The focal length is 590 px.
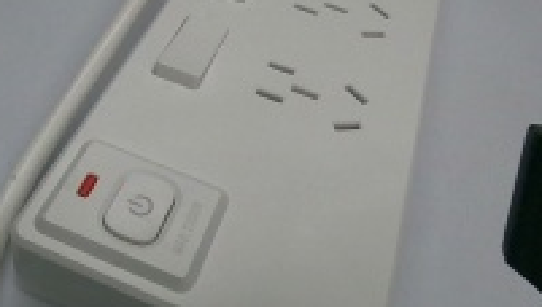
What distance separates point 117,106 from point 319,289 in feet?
0.227

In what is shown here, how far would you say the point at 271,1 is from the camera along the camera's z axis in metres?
0.194

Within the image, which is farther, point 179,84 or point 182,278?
point 179,84

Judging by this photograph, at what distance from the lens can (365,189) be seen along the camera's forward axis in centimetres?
15.5

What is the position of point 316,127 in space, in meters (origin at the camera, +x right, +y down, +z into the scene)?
(0.012, -0.007, 0.165)

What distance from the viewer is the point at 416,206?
19.0cm

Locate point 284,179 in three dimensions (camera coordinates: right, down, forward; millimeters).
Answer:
(3, 6, 151)

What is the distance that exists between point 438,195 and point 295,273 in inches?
2.96

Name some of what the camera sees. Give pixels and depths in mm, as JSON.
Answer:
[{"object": "white power strip", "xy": [289, 111], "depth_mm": 166}]

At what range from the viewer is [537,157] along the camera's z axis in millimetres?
94

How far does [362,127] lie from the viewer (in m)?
0.169

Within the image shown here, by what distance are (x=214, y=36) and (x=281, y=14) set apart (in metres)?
0.027

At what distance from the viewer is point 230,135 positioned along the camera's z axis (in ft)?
0.510

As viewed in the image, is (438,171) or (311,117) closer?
(311,117)

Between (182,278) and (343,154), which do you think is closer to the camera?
(182,278)

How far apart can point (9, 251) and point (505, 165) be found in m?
0.160

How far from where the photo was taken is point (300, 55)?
0.181 meters

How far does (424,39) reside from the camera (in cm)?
19.9
